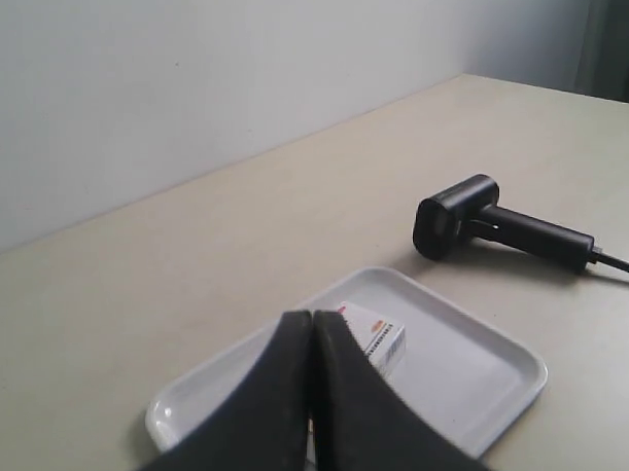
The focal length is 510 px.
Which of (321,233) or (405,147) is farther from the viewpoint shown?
(405,147)

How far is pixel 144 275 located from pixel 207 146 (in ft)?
0.76

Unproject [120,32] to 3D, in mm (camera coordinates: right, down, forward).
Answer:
(-219, -230, 566)

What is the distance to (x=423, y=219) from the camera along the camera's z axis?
503 millimetres

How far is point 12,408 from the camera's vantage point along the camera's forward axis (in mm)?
414

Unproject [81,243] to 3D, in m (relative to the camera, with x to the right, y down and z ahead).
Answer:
(-0.282, 0.009, 0.618)

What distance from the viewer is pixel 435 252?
511 millimetres

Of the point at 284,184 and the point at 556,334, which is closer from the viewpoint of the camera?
the point at 556,334

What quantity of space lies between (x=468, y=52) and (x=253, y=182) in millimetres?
574

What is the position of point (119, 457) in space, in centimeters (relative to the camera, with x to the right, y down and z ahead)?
(-13.7, 15.6, 36.7)

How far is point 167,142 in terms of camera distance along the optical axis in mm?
662

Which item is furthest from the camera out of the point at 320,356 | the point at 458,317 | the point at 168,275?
the point at 168,275

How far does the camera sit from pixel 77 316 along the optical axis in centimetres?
50.4

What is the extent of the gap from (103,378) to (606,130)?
2.390 ft

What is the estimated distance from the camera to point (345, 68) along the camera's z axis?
0.81m

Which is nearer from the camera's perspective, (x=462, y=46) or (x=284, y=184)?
(x=284, y=184)

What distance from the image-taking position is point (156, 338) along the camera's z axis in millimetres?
465

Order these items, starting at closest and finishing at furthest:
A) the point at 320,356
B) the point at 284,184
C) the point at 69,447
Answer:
the point at 320,356
the point at 69,447
the point at 284,184

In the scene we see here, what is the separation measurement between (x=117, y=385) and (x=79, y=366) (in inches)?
1.89

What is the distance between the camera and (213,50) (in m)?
0.65

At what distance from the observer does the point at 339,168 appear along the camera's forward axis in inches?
28.45

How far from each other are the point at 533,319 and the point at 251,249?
11.61 inches

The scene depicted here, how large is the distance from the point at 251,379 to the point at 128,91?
0.59 metres
